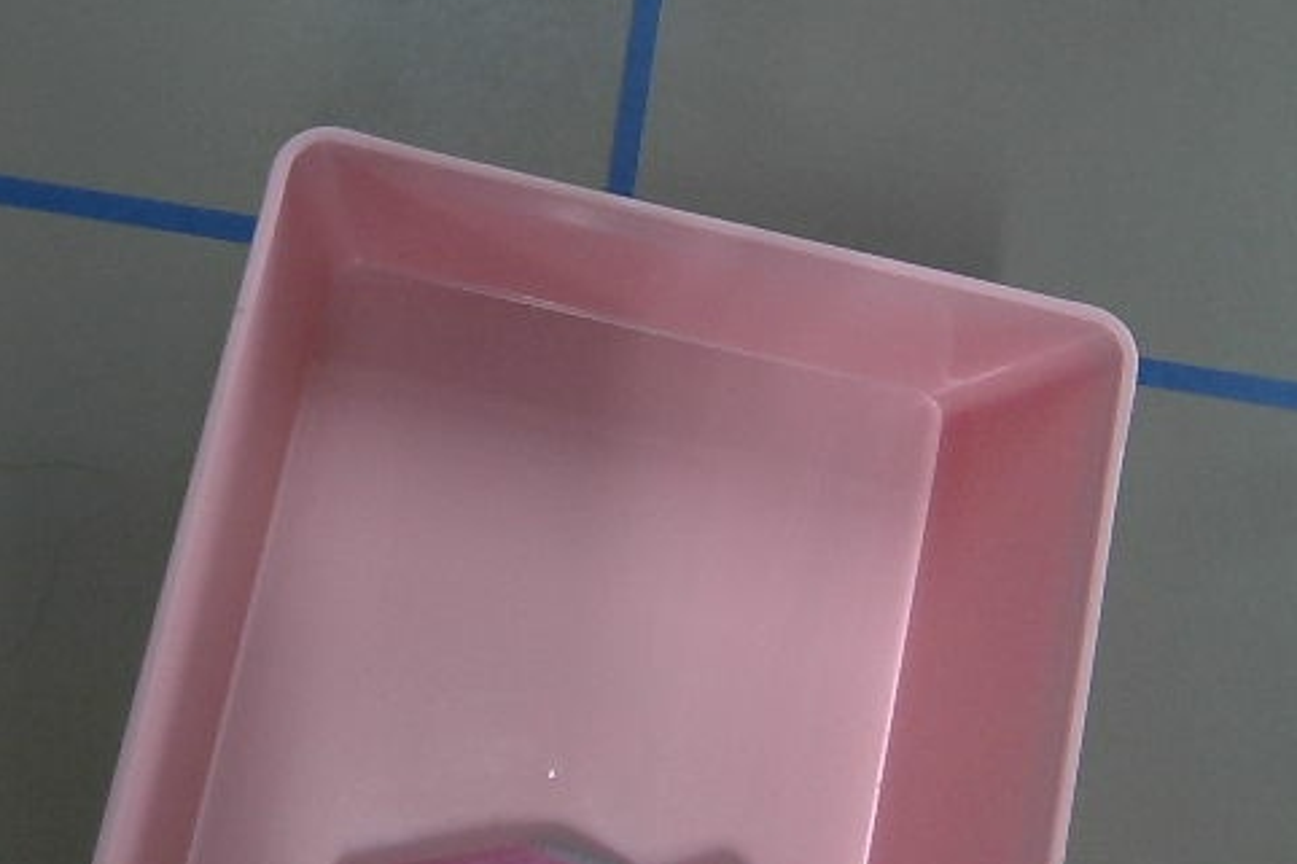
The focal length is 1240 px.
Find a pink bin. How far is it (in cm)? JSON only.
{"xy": [671, 536], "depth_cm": 43.2}
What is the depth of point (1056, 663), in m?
0.348
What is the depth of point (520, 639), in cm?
42.4
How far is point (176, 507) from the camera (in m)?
0.421
